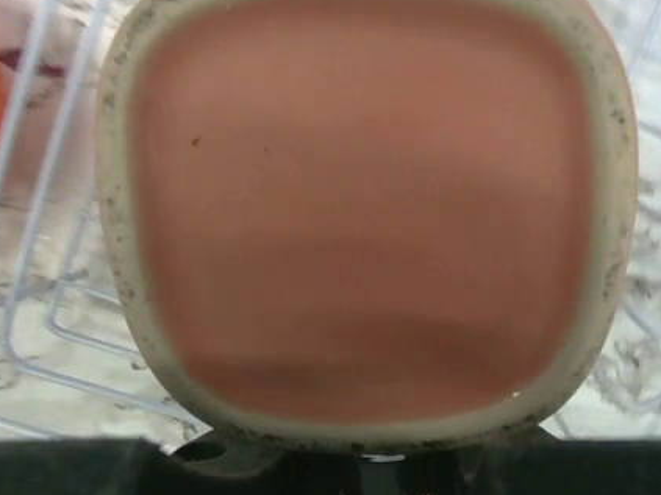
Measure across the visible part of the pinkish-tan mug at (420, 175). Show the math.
Physical size: about 5.7 cm
Edges: (99, 175), (636, 175)
Apparent size = 636 - 99 = 537 px
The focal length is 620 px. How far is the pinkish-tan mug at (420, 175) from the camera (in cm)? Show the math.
Distance from the camera = focal length * physical size / apparent size = 620 * 5.7 / 537 = 6.6 cm
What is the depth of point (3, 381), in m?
0.28
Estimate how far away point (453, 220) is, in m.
0.07
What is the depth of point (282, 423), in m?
0.07
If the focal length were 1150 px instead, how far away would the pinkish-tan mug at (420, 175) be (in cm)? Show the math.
Distance from the camera = focal length * physical size / apparent size = 1150 * 5.7 / 537 = 12.2 cm
